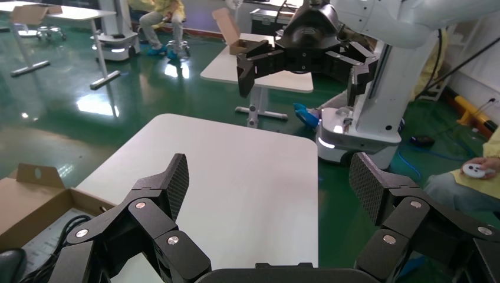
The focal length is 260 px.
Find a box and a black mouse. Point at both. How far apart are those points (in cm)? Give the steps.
Box: pixel (37, 200), depth: about 54.0 cm
Black mouse: pixel (13, 256), depth: about 45.9 cm
Gap across the image: about 8.8 cm
Depth gap = 54.0 - 45.9 = 8.1 cm
Total distance = sqrt(gap across the image^2 + depth gap^2) = sqrt(8.8^2 + 8.1^2) = 12.0 cm
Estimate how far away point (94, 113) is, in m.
2.482
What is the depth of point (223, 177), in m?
0.712
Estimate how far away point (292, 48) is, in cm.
34.0
